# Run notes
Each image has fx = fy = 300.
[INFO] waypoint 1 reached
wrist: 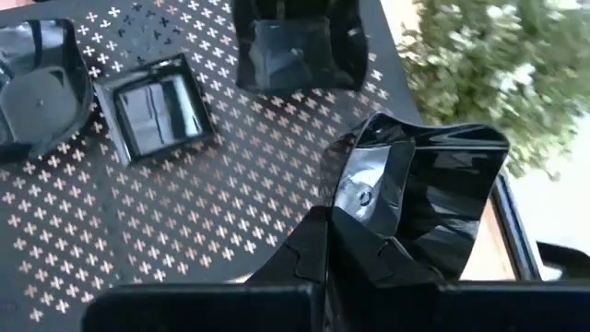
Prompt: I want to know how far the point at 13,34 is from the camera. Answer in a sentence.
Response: Looking through the camera, the point at 13,34 is about 21 centimeters away.

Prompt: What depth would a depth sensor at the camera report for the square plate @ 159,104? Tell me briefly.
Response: The square plate @ 159,104 sits 21 centimeters from the camera.

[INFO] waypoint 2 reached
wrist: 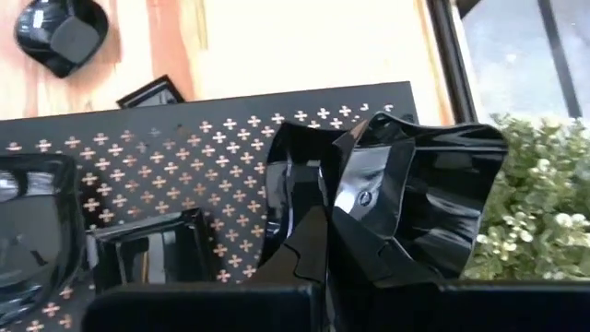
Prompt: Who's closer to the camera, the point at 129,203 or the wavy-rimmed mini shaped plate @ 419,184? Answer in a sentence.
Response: Measured from the camera, the closer of the point at 129,203 and the wavy-rimmed mini shaped plate @ 419,184 is the wavy-rimmed mini shaped plate @ 419,184.

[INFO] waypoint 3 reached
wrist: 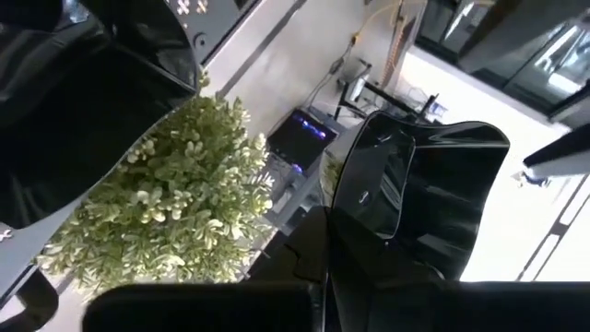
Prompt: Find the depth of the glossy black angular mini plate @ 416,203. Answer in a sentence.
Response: In camera coordinates, the glossy black angular mini plate @ 416,203 has a depth of 14 centimeters.

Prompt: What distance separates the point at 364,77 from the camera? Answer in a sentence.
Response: In camera coordinates, the point at 364,77 has a depth of 363 centimeters.

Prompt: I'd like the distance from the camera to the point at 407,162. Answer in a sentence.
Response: Seen from the camera, the point at 407,162 lies at a depth of 13 centimeters.

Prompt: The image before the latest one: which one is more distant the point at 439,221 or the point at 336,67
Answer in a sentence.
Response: Seen from the camera, of the point at 439,221 and the point at 336,67 the further one is the point at 336,67.

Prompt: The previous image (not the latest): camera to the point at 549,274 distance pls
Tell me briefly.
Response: The point at 549,274 sits 18 centimeters from the camera.

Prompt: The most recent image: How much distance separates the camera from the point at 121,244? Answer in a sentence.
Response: The point at 121,244 has a depth from the camera of 20 centimeters.

